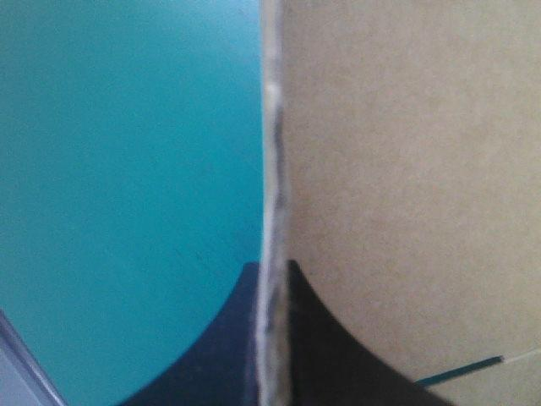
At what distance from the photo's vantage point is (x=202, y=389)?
0.062m

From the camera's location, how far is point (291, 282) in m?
0.103

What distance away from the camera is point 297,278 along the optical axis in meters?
0.104

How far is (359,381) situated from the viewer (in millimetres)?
63

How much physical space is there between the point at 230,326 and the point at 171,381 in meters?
0.020

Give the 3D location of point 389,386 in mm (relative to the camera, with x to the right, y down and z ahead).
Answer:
(18, 30, 62)

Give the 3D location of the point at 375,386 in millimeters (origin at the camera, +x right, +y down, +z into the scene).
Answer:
(16, 30, 62)

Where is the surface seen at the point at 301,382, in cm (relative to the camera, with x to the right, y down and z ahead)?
(0.5, 3.0, 6.4)

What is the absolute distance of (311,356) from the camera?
72 millimetres

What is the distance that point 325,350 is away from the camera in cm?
7.3

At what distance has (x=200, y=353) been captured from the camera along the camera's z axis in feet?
0.242

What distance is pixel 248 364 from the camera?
7.0cm

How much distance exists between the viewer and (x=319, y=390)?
61 millimetres
